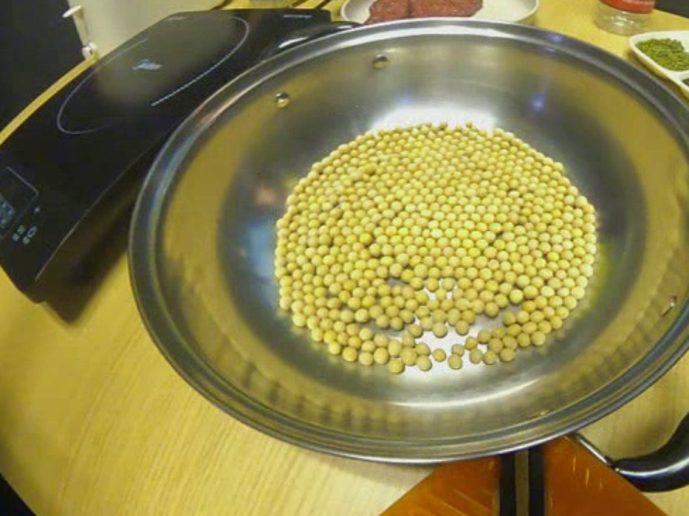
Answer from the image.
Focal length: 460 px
Query: The pot at pixel 432,241 closer than 30 cm to the lens? Answer yes or no.
Result: Yes.
Query: Distance from camera to point 291,488: does it exceed 7.5 cm? Answer yes or no.
Result: Yes.
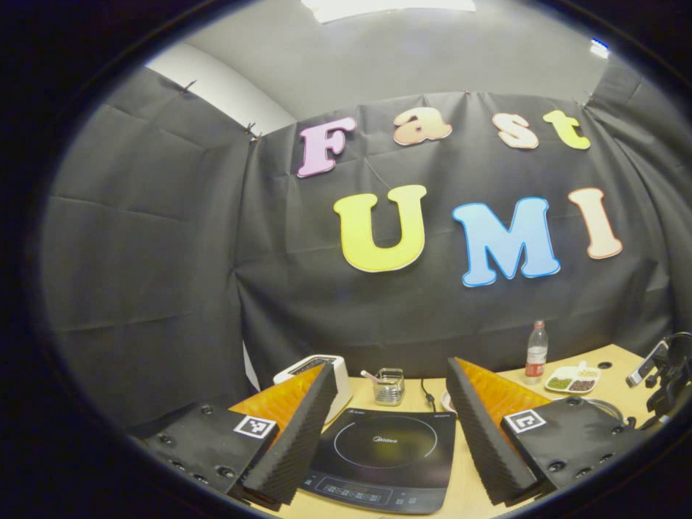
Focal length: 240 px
Query: Point 324,127 closer than 200 cm to the lens? Answer yes or no.
Result: Yes.
Query: Distance from camera to point 337,157: does it exceed 200 cm? Answer yes or no.
Result: No.
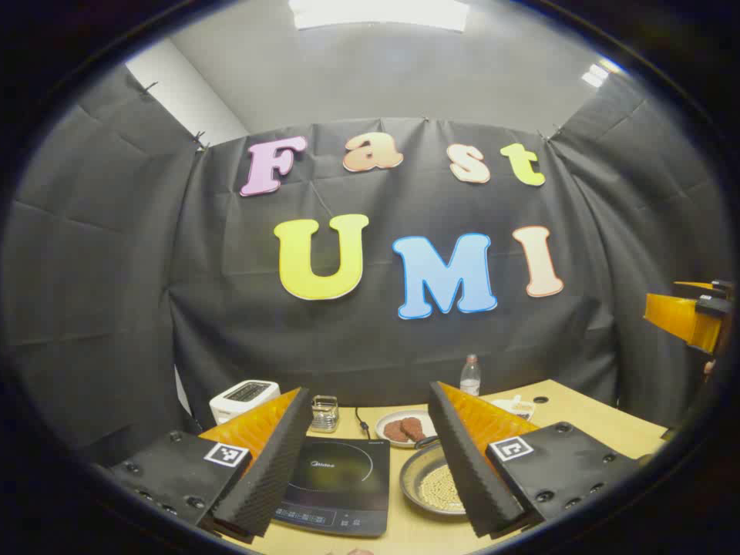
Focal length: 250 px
Query: The white toaster at pixel 243,398 closer than 20 cm to the lens? Answer yes or no.
Result: No.
Query: Distance from camera to point 402,208: does it exceed 200 cm? Answer yes or no.
Result: No.
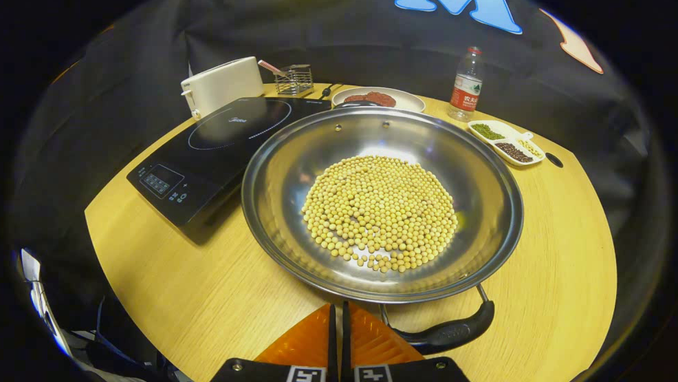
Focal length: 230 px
Query: The steel pot at pixel 381,201 closer than 10 cm to the lens? Answer yes or no.
Result: No.
Query: Distance from camera to the wooden table at pixel 196,287: does it exceed 10 cm? Answer yes or no.
Result: Yes.
